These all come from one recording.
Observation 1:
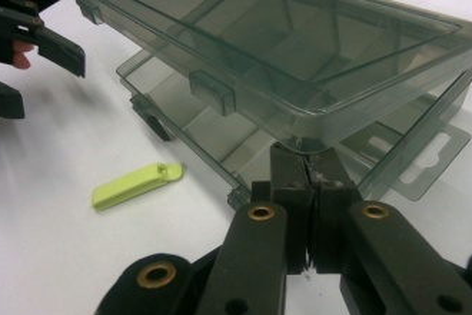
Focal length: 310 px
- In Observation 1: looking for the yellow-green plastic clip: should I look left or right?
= left
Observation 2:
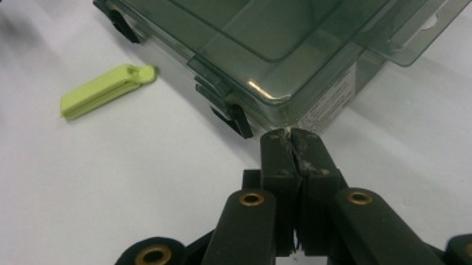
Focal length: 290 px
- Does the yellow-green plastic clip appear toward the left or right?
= left
